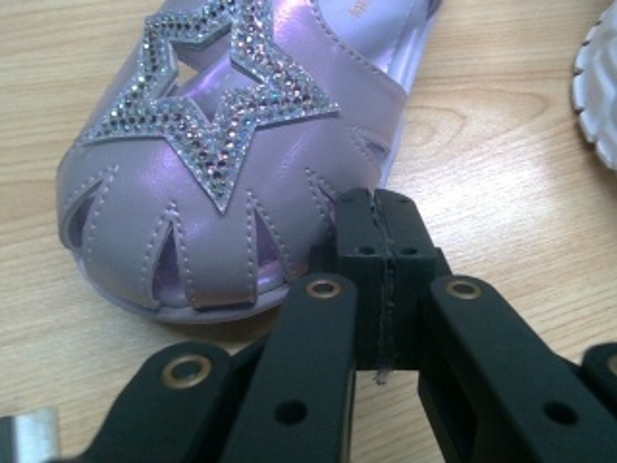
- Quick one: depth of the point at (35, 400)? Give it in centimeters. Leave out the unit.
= 10.5
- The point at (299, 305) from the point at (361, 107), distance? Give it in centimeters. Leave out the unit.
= 5.0
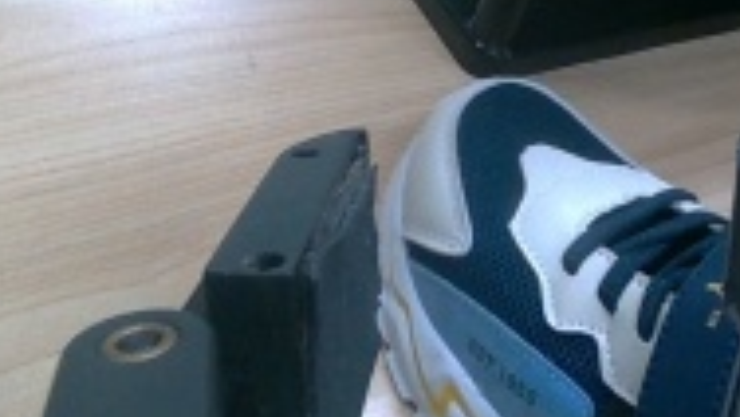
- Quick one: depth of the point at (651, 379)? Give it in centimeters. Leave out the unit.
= 17.7
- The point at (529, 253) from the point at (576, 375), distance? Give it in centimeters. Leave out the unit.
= 3.2
